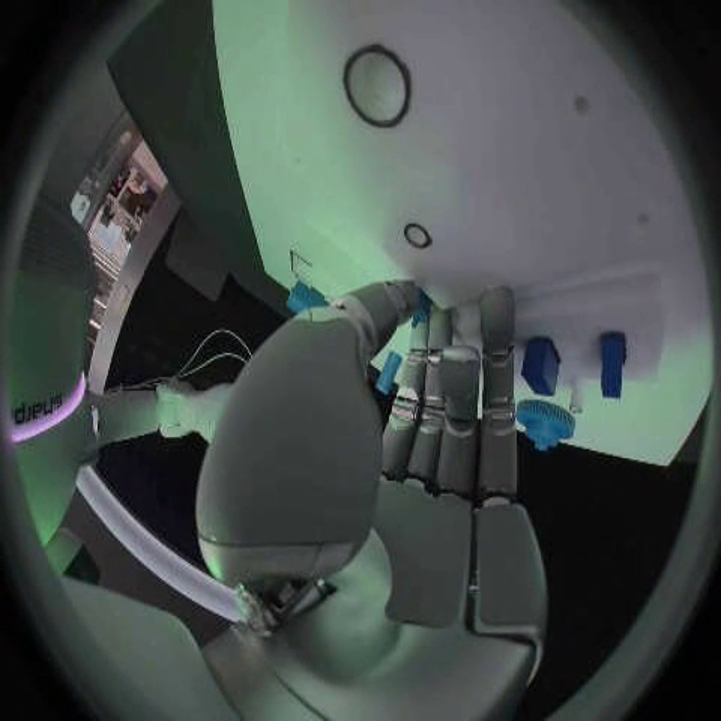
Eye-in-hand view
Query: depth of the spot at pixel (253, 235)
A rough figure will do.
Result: approximately 193mm
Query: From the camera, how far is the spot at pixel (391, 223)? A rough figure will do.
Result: approximately 82mm
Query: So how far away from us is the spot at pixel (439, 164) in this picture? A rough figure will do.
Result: approximately 49mm
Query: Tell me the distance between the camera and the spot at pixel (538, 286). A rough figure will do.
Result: approximately 60mm
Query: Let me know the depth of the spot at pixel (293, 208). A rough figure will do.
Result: approximately 112mm
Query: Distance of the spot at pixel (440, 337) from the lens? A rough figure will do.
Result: approximately 108mm
